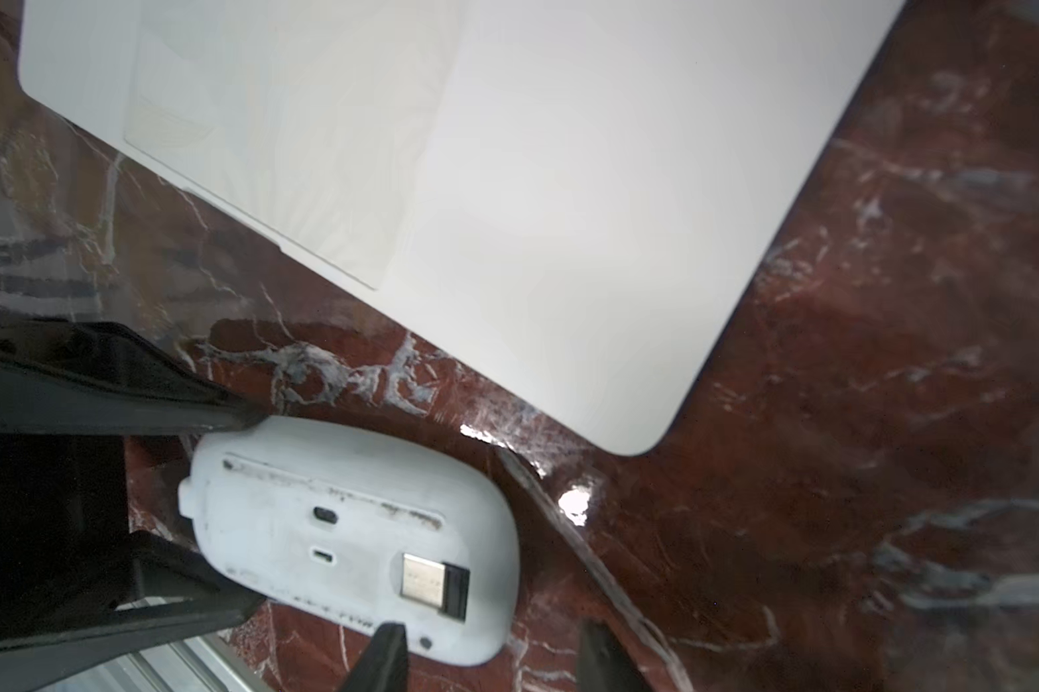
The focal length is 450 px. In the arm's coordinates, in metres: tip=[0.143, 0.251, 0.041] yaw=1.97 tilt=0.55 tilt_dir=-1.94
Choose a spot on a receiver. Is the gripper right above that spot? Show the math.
Receiver: pixel (433, 586)
Spot straight below the gripper: (544, 572)
Error right in the picture ~ -0.022 m
Error up in the picture ~ 0.002 m
Picture right, in the arm's axes = (cos(yaw), sin(yaw)) = (cos(1.97), sin(1.97)) = (-0.389, 0.921)
Picture up, in the arm's axes = (-sin(yaw), cos(yaw)) = (-0.921, -0.389)
Move = error right * picture right + error up * picture up = -0.022 * (-0.389, 0.921) + 0.002 * (-0.921, -0.389) = (0.007, -0.021) m
Target = tip + move = (0.143, 0.251) + (0.007, -0.021) = (0.150, 0.230) m
Distance to move = sqrt(0.007**2 + (-0.021)**2) = 0.022 m
Lined up (within 0.02 m)? 0.022 >= 0.02, so no
